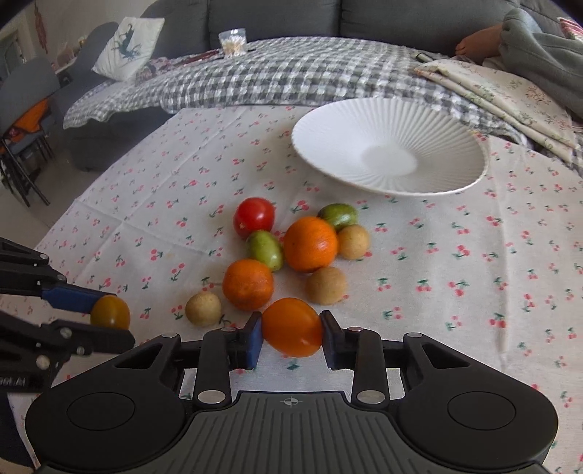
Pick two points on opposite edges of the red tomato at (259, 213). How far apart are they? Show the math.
Physical span ≈ 3.7 cm
Endpoints: (233, 222), (275, 209)
Span in pixels = √((275 - 233)² + (222 - 209)²) = 44 px
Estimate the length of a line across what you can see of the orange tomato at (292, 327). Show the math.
Physical span ≈ 3.0 cm
Endpoints: (292, 298), (292, 357)
Span in pixels = 357 - 298 = 59 px
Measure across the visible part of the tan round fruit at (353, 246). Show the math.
Physical span ≈ 2.7 cm
Endpoints: (352, 225), (355, 259)
Span in pixels = √((355 - 352)² + (259 - 225)²) = 34 px
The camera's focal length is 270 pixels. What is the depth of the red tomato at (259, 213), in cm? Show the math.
Distance = focal length × physical span / span in pixels = 270 × 3.7 / 44 = 22.7 cm
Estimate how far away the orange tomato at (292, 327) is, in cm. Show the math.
Distance = focal length × physical span / span in pixels = 270 × 3.0 / 59 = 13.7 cm
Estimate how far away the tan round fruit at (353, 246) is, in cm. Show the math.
Distance = focal length × physical span / span in pixels = 270 × 2.7 / 34 = 21.4 cm
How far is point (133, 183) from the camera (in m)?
0.345
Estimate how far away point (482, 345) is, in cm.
14.9
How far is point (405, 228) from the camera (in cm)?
22.8
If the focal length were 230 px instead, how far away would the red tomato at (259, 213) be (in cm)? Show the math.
Distance = focal length × physical span / span in pixels = 230 × 3.7 / 44 = 19.3 cm
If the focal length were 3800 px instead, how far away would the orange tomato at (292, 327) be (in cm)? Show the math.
Distance = focal length × physical span / span in pixels = 3800 × 3.0 / 59 = 193.2 cm
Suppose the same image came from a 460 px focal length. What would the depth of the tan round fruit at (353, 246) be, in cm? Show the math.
Distance = focal length × physical span / span in pixels = 460 × 2.7 / 34 = 36.5 cm
